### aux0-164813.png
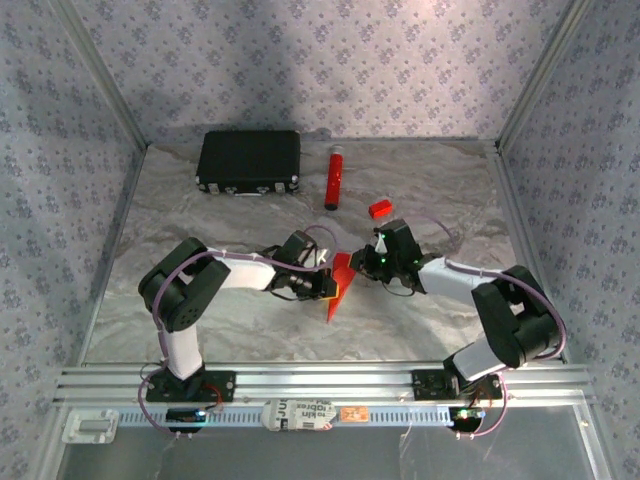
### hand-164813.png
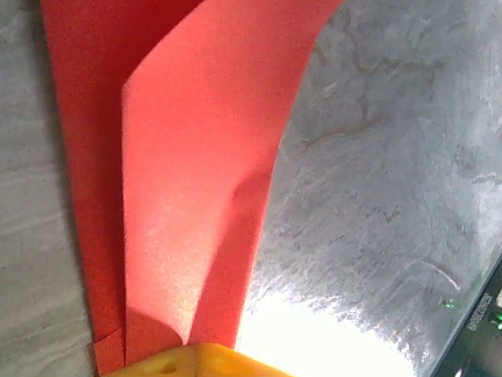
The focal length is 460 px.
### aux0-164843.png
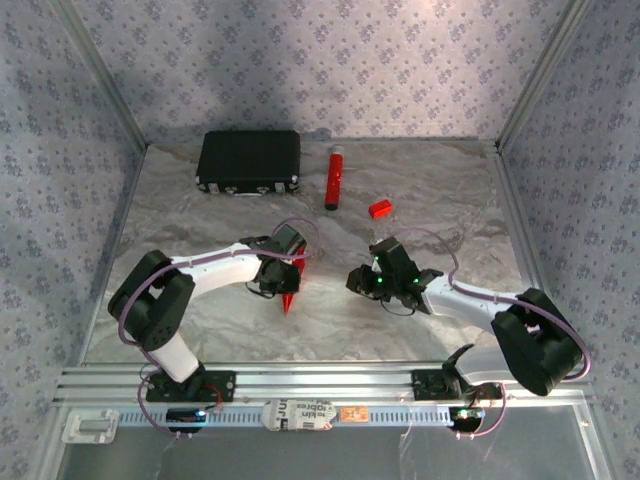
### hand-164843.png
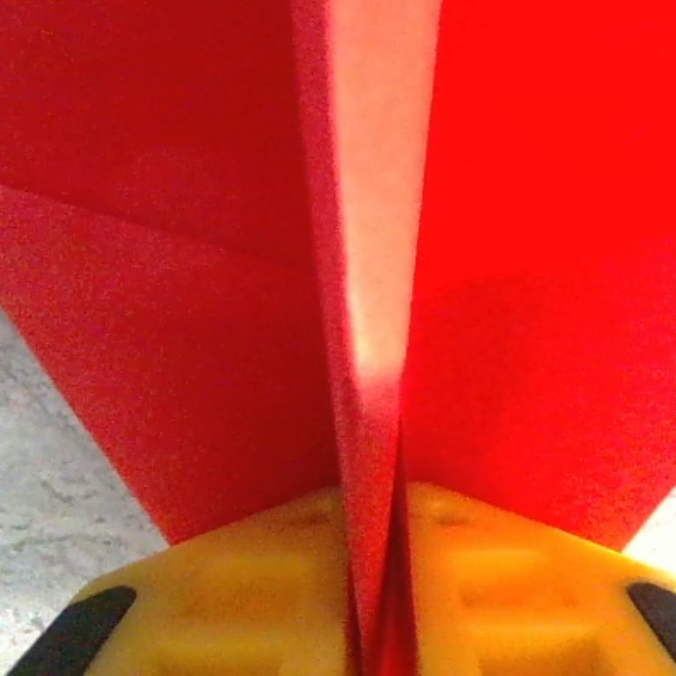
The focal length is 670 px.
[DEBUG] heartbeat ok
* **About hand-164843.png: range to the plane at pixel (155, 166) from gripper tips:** 6.0 centimeters.
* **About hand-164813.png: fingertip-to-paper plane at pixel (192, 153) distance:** 4.6 centimeters.
